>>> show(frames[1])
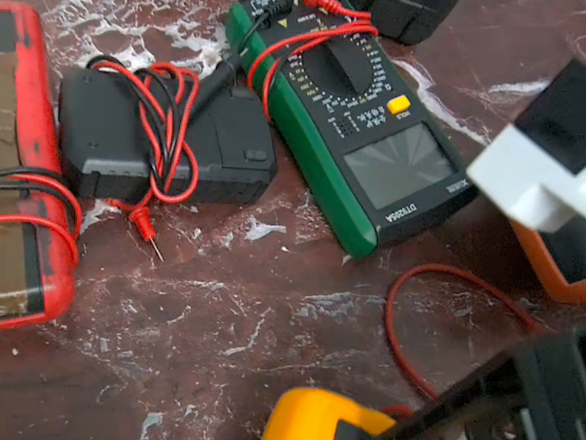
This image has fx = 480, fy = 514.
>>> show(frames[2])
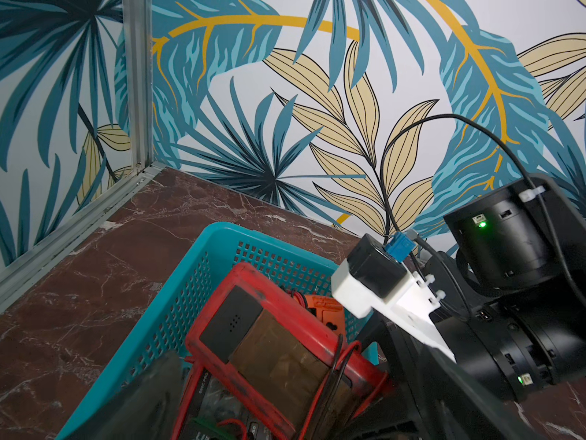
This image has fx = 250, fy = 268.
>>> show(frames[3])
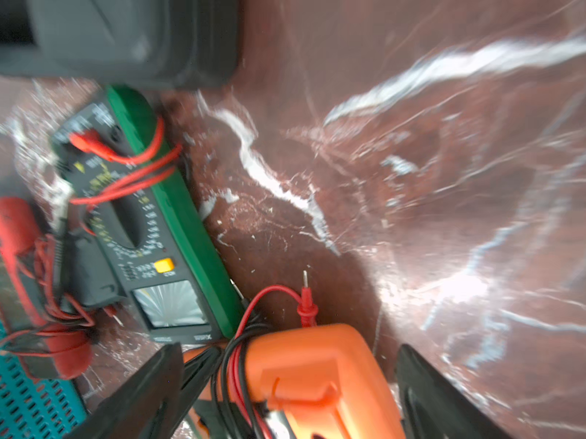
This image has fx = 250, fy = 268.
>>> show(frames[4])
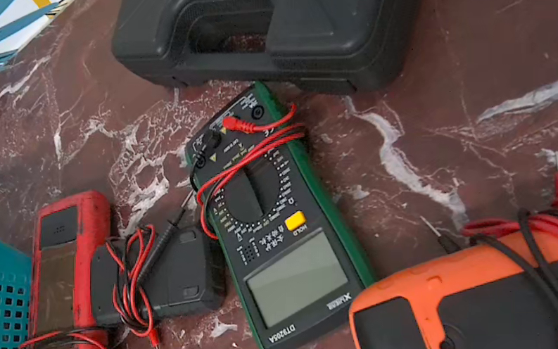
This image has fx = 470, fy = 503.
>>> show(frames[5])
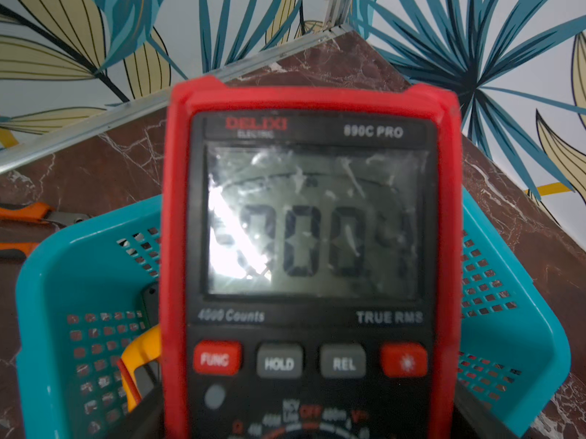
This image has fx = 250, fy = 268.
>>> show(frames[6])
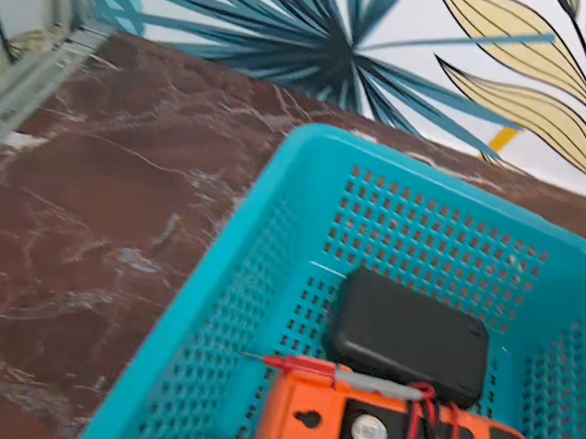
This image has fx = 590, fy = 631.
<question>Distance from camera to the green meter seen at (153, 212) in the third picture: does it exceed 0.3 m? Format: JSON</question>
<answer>{"value": false}</answer>
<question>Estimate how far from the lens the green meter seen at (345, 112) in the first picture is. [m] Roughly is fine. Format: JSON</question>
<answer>{"value_m": 0.31}</answer>
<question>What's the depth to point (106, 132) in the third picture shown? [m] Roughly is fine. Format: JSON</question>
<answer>{"value_m": 0.14}</answer>
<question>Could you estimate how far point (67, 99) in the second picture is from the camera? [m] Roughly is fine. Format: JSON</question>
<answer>{"value_m": 0.39}</answer>
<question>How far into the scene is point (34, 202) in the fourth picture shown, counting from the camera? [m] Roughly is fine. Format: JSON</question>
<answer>{"value_m": 0.52}</answer>
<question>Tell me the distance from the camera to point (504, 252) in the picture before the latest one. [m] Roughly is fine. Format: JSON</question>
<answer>{"value_m": 0.22}</answer>
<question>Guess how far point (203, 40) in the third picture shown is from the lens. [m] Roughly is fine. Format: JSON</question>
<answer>{"value_m": 0.11}</answer>
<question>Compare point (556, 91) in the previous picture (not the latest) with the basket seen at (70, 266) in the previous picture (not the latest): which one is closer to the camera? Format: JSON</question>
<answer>{"value": "basket seen at (70, 266) in the previous picture (not the latest)"}</answer>
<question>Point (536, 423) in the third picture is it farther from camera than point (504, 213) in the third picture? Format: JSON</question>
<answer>{"value": true}</answer>
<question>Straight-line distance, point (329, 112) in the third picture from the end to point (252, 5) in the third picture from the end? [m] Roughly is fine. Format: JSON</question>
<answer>{"value_m": 0.09}</answer>
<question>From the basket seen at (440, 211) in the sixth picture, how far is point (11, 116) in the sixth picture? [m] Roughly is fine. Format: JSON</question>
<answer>{"value_m": 0.38}</answer>
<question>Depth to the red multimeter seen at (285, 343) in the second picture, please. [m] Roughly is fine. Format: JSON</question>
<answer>{"value_m": 0.21}</answer>
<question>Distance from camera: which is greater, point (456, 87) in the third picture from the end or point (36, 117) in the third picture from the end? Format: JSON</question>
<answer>{"value": "point (36, 117) in the third picture from the end"}</answer>
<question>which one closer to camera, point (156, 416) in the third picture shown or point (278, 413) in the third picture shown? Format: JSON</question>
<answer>{"value": "point (156, 416) in the third picture shown"}</answer>
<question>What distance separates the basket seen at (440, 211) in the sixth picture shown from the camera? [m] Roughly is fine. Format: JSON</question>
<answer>{"value_m": 0.44}</answer>
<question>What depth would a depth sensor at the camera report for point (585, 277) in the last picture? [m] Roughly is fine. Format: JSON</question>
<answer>{"value_m": 0.41}</answer>
